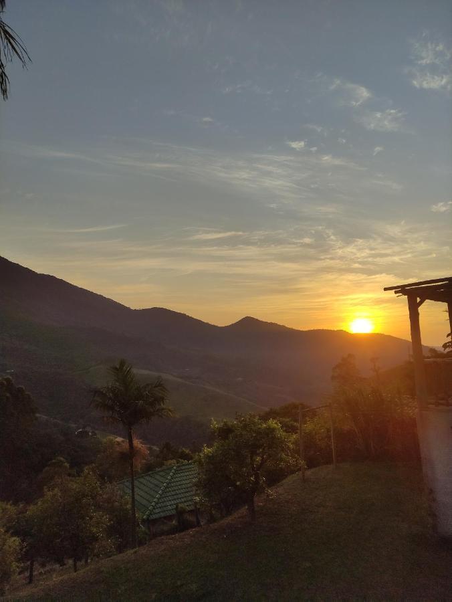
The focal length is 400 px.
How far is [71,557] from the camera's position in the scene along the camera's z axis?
17.7 metres

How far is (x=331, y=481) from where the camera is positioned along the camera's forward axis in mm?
18281

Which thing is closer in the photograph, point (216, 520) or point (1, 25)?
point (1, 25)

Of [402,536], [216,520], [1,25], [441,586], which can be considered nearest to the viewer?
[1,25]

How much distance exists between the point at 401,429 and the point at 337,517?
27.5ft

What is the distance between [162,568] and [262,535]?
3.46 m

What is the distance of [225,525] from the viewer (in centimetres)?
1555

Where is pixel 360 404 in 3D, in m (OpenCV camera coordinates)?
(7.25, 5.58, 21.80)

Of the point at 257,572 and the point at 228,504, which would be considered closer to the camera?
the point at 257,572

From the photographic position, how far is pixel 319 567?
1126 centimetres

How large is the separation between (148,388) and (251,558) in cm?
956

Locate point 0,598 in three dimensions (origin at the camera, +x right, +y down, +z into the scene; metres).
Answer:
(-7.42, 9.77, 13.26)

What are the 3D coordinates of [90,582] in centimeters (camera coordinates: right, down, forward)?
(-420, 874, 1251)

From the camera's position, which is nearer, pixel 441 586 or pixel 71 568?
pixel 441 586

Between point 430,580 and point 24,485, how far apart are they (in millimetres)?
47302

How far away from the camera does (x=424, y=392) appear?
1266 centimetres

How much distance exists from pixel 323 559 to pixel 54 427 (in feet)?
206

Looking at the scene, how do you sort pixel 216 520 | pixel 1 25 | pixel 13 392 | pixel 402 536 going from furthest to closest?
pixel 13 392
pixel 216 520
pixel 402 536
pixel 1 25

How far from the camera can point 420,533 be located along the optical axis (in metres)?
12.5

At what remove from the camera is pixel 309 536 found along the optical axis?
1322 centimetres

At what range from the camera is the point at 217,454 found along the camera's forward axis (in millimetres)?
15281

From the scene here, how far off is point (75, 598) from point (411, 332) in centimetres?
1287

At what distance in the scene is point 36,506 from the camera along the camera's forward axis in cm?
1853
